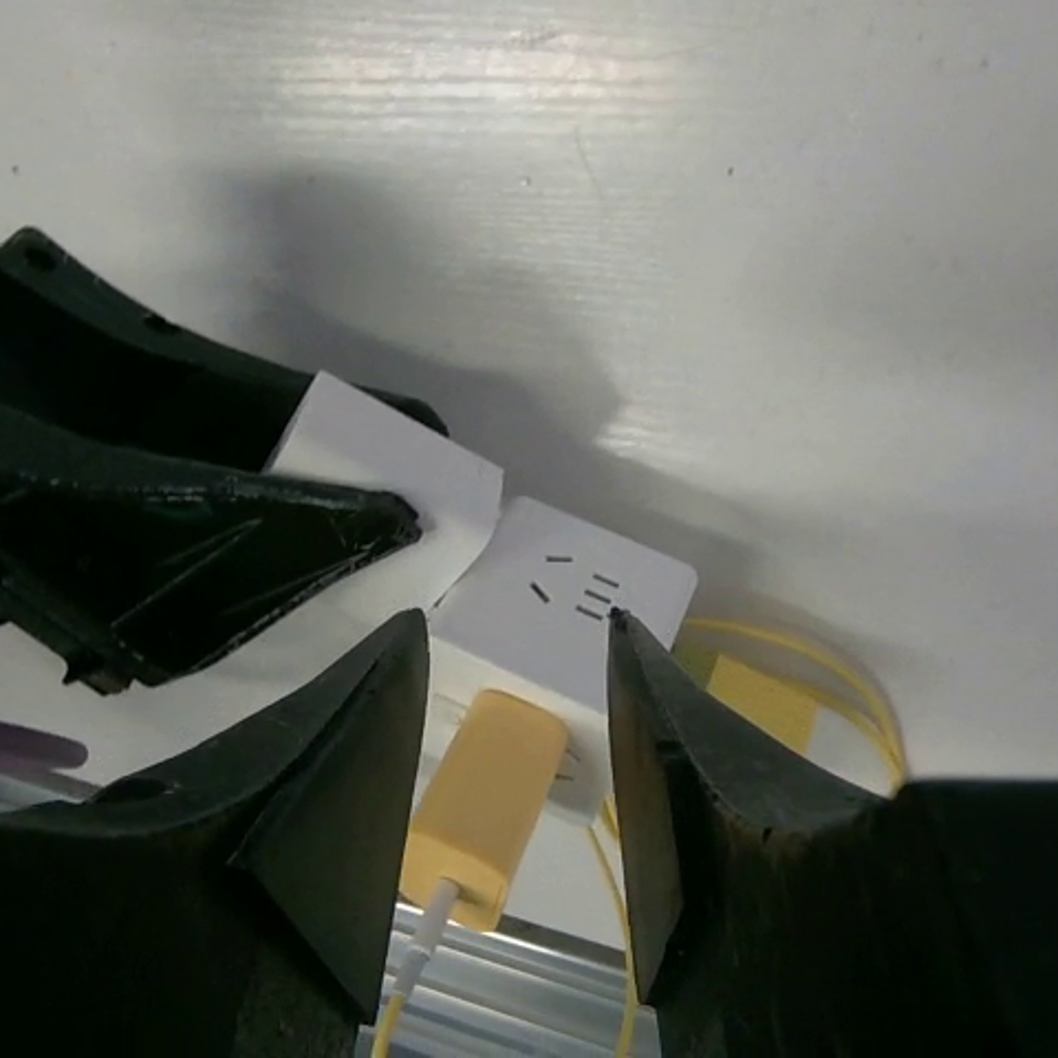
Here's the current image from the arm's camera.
Operator: A horizontal line sweeps down the photo from the top edge. Which of the yellow plug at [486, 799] or the white cube socket adapter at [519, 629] does it touch first?
Robot: the white cube socket adapter
Operator: Suppose the image is rotated 180 degrees. Which of the white cube socket adapter or the yellow plug would end up nearer the top edge?
Robot: the yellow plug
